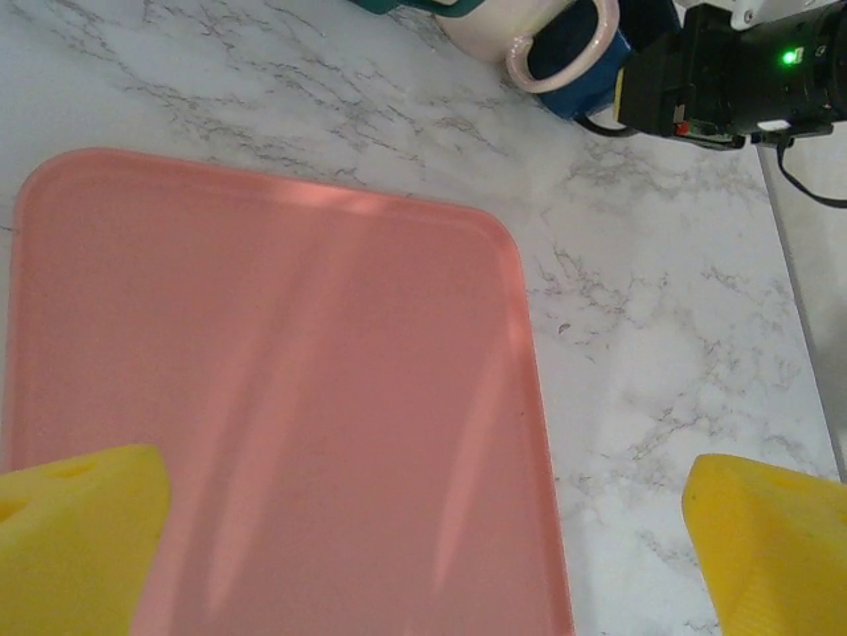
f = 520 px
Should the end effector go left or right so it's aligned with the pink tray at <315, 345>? left
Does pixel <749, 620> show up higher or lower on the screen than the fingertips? lower
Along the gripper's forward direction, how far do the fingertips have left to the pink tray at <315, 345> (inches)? 6.1
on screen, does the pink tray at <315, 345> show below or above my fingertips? above
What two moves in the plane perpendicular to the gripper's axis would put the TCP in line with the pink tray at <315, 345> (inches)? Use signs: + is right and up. [-2.3, -2.8]
